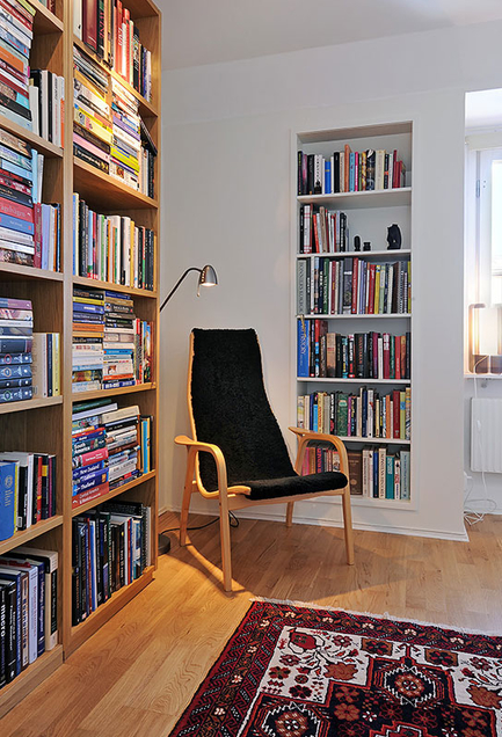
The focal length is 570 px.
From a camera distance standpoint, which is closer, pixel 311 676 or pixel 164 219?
pixel 311 676

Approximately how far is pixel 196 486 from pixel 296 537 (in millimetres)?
700

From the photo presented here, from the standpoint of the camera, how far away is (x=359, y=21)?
285cm

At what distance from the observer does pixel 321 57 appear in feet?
10.2

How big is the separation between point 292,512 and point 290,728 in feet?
5.68

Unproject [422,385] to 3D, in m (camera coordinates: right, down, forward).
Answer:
(0.91, 0.09, 3.01)

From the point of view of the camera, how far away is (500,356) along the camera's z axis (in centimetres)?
339

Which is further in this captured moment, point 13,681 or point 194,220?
point 194,220

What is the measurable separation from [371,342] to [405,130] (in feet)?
3.91

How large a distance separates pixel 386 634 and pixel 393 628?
0.05m

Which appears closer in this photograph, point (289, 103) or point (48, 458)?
point (48, 458)

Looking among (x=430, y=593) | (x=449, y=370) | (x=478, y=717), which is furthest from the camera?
(x=449, y=370)

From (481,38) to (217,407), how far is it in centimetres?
230

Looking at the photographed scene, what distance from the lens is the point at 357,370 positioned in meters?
3.13

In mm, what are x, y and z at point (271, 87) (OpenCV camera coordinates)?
(118, -1592, 3200)

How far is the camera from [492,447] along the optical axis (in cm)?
337

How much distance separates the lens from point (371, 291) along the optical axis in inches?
122

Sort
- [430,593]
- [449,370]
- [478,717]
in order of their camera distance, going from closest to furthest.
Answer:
[478,717], [430,593], [449,370]

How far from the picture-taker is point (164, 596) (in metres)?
2.23

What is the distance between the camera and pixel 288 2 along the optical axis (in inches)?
106

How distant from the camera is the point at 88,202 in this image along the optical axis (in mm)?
2297

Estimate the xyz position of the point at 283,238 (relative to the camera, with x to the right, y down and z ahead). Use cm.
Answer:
(18, -74, 321)

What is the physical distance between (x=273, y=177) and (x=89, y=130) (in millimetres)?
1516
